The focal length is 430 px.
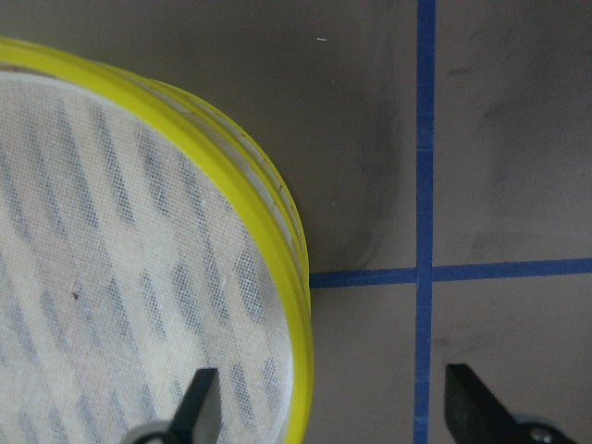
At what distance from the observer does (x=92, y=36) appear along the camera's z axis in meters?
0.234

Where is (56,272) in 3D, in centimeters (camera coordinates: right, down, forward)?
(-10.0, 2.2, 17.5)

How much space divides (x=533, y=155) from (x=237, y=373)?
205 mm

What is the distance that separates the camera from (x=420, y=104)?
0.799 feet

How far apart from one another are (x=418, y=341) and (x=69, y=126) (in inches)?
9.06

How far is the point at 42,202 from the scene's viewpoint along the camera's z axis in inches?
6.60

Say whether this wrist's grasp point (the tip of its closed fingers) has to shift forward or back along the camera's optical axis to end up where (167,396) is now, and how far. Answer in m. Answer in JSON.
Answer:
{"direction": "forward", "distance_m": 0.028}

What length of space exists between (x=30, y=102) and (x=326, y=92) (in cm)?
14.7

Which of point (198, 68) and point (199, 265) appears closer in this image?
point (199, 265)

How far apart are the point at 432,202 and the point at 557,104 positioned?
8.9cm

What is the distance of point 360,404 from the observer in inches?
11.25

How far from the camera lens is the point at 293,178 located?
25.2 centimetres

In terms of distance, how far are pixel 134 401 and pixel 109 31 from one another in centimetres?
19.2

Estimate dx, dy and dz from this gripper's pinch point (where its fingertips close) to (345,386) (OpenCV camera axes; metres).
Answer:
(0.018, 0.050, 0.123)

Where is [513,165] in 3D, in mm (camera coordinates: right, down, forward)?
(125, -32, 251)

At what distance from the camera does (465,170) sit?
252mm

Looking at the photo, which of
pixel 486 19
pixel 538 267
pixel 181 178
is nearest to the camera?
pixel 181 178

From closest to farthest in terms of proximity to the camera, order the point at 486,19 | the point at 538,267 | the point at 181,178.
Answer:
the point at 181,178 → the point at 486,19 → the point at 538,267

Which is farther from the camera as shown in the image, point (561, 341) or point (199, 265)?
point (561, 341)

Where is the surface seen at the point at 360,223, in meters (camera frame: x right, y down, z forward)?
(0.035, 0.003, 0.258)

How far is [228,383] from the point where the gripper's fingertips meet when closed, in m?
0.049

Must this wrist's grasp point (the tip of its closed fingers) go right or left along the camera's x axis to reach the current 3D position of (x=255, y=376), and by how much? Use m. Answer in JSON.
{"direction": "left", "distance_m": 0.030}

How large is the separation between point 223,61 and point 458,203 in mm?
159

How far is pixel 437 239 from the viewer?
26.1cm

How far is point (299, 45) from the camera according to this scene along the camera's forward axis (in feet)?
0.775

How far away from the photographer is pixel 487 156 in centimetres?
25.0

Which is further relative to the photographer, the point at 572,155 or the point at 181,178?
the point at 572,155
